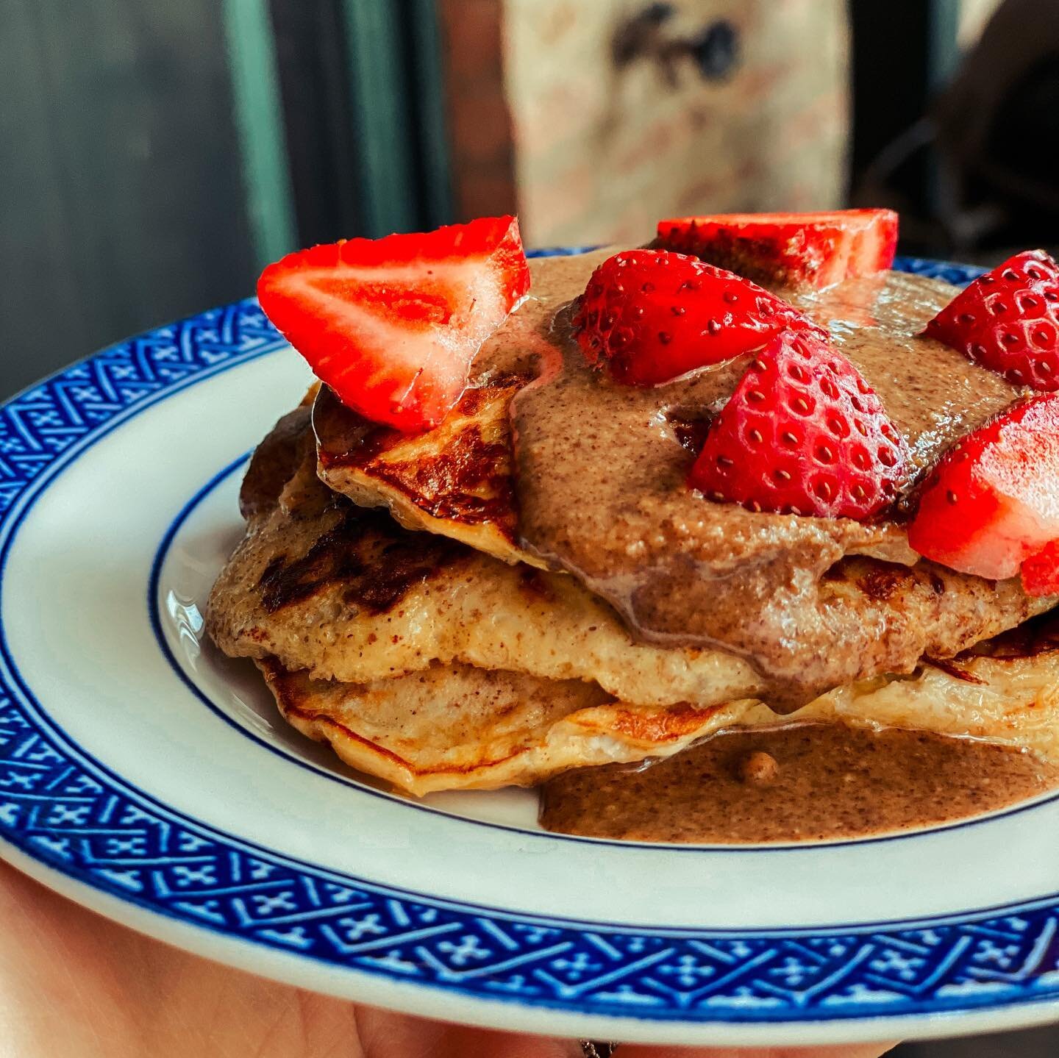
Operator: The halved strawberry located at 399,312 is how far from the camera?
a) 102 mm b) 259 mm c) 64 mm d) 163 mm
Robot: b
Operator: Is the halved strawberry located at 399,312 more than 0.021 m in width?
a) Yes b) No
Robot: a
